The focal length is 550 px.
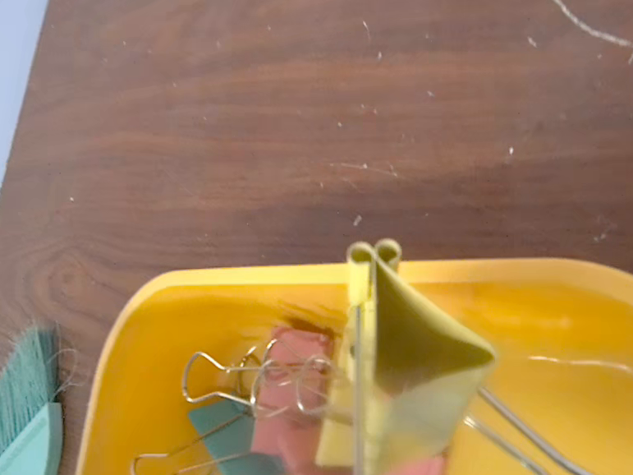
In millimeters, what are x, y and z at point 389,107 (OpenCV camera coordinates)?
(36, -57, 267)

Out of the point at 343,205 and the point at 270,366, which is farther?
the point at 343,205

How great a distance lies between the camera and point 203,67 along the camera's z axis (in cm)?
38.1

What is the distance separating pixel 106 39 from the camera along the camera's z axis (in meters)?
0.494

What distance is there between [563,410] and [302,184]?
0.532 feet

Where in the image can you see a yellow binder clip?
[417,378]

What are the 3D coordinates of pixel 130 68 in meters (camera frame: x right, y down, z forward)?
(-0.147, -0.125, 0.451)

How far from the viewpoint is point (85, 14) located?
539mm

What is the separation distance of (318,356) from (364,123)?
109mm

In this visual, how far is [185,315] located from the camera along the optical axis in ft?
0.828

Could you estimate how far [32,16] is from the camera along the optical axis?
2.040 feet

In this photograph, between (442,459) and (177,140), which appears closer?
(442,459)

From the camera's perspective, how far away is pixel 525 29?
23.0 cm

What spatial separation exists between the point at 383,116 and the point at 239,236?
0.103 metres

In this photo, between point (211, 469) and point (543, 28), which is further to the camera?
point (211, 469)

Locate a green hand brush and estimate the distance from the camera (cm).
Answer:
(17, 444), 40.4 cm

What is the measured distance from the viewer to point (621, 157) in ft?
0.632

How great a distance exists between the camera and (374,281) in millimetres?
91

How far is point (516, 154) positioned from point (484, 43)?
53 mm
